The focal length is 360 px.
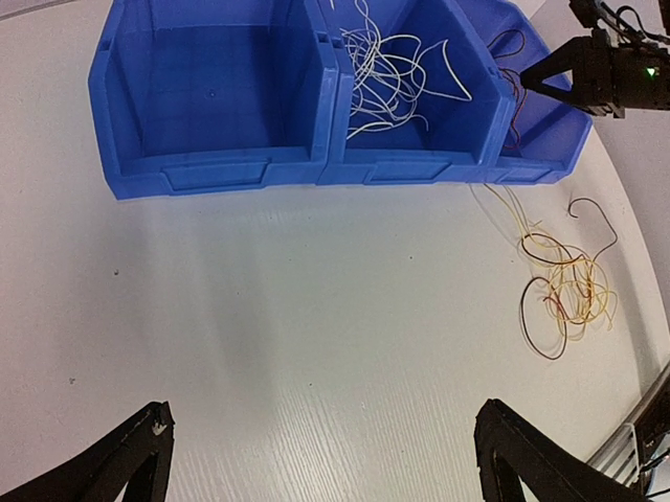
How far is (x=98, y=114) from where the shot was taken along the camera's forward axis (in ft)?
0.565

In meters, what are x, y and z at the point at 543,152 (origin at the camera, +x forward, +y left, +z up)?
(0.365, -0.264, 0.112)

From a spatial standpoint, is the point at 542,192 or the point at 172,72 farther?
the point at 542,192

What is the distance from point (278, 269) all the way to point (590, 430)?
0.409 meters

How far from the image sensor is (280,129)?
0.999ft

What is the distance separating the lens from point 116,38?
0.175 metres

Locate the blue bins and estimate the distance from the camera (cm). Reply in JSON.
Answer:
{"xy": [210, 168], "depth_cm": 22.5}

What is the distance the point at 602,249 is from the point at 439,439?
13.53 inches

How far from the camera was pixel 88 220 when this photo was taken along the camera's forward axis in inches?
9.34

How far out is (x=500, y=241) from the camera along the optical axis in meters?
0.345

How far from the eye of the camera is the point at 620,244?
42.9 cm

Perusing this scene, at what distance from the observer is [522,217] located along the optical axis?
0.367 metres

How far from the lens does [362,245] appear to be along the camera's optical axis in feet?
0.973

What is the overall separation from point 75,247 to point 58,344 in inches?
2.96

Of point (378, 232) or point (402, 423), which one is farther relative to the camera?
point (378, 232)

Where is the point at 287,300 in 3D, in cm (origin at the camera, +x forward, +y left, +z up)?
(26.4, 2.8, -4.1)

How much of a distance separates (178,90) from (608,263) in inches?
22.94

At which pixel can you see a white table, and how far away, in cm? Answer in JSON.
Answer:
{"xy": [315, 315], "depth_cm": 26.6}

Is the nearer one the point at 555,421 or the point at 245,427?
the point at 245,427
